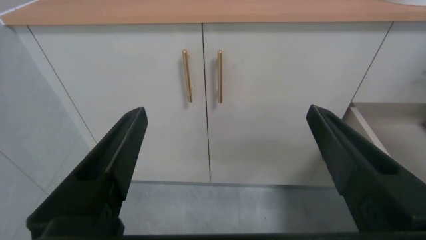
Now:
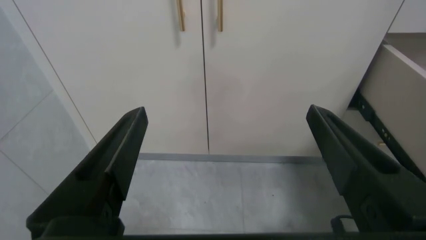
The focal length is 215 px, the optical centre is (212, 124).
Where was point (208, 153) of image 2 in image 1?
[210, 180]
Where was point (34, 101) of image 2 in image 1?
[67, 148]
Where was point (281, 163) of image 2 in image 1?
[274, 188]
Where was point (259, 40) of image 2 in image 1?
[252, 105]
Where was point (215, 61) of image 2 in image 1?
[216, 118]
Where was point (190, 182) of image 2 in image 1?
[194, 205]
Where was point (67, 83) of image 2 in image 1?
[93, 131]
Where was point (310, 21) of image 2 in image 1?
[292, 93]
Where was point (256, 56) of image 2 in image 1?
[249, 115]
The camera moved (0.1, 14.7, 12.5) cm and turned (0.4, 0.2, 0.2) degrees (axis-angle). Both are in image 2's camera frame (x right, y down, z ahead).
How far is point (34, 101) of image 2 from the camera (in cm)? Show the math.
Match in image 1: (67, 148)
Lens distortion: too large to triangulate
Depth ≈ 56.1 cm
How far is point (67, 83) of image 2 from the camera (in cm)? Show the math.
Match in image 1: (93, 131)
Lens distortion: small
Without the rotation = (93, 131) rotated by (-0.4, -0.2, -0.2) degrees = (92, 133)
Parallax in y = 133 - 83 = 50 px
Pixels from centre = 133 - 124 = 9 px
Depth = (focal length · move down - pixels from centre · move ahead) / parallax = (215 · 14.7 - 9 · 12.5) / 50 = (3160.5 - 112.5) / 50 = 3048 / 50 = 61.0 cm
